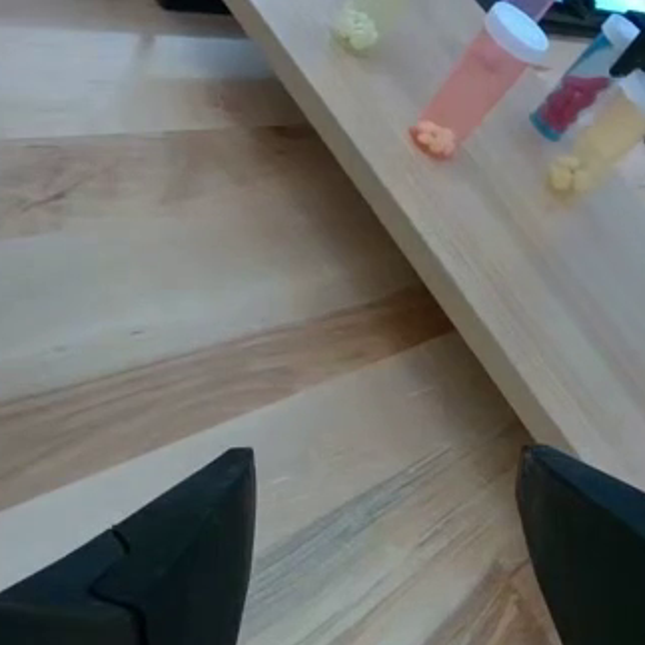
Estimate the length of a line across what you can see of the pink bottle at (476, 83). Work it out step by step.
Actual span ≈ 2.3 cm
Edges: (453, 68), (500, 99)
Span in pixels = √((500 - 453)² + (99 - 68)²) = 56 px
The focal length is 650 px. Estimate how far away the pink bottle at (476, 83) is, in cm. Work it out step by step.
Distance = focal length × actual span / span in pixels = 650 × 2.3 / 56 = 26.7 cm
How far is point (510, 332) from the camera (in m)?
0.250
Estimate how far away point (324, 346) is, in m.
0.264
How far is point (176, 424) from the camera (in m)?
0.216
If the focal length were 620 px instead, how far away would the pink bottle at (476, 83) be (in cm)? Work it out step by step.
Distance = focal length × actual span / span in pixels = 620 × 2.3 / 56 = 25.5 cm
